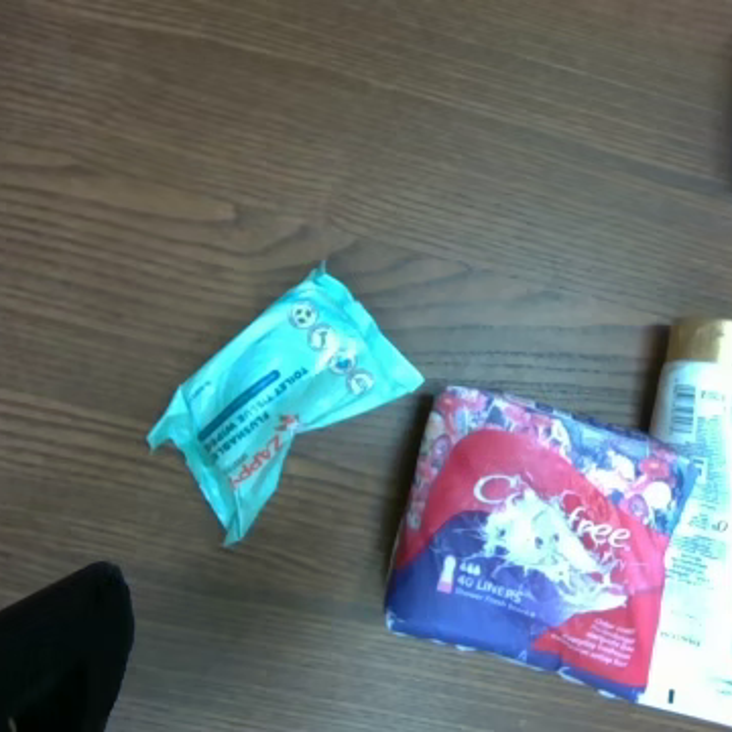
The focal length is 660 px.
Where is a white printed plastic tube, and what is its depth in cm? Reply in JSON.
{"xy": [708, 379], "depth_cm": 34.0}
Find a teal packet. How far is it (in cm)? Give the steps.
Location: (310, 367)
Edge pixels: (194, 474), (373, 321)
Size in pixels = sqrt((373 - 194)**2 + (474 - 321)**2) = 235 px
True size ~ 12.0 cm
Distance from the camera = focal length * true size / size in pixels = 660 * 12.0 / 235 = 33.7 cm
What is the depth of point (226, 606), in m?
0.340
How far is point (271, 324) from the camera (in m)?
0.329
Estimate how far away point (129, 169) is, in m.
0.351
